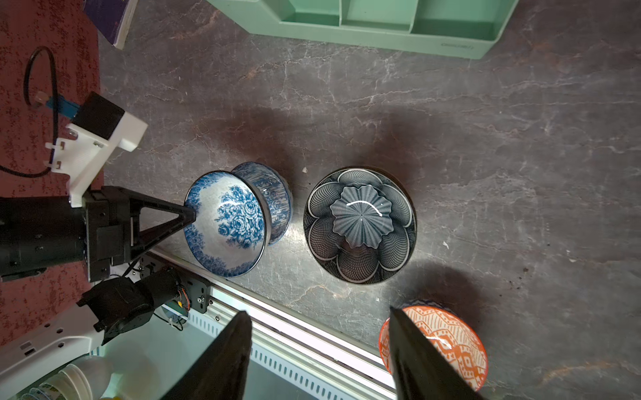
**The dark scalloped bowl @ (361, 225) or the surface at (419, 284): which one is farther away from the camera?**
the surface at (419, 284)

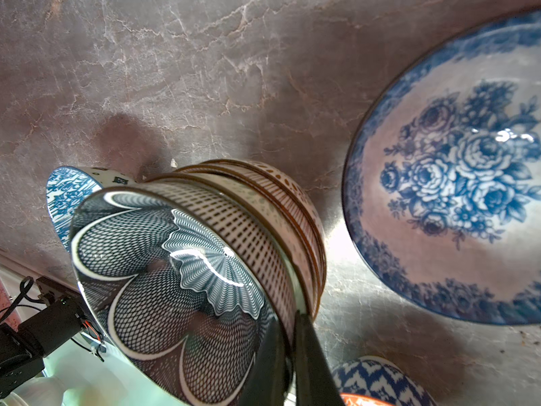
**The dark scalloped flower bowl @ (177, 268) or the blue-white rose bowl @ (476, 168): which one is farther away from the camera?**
the dark scalloped flower bowl

